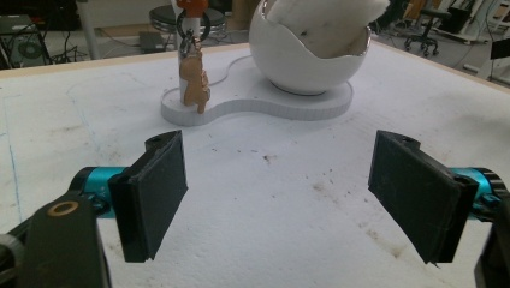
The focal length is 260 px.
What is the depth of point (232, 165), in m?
0.22
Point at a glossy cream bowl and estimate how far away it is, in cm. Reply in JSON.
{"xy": [304, 75], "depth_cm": 27.4}
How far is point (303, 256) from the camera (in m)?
0.16
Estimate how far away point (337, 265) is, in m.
0.16
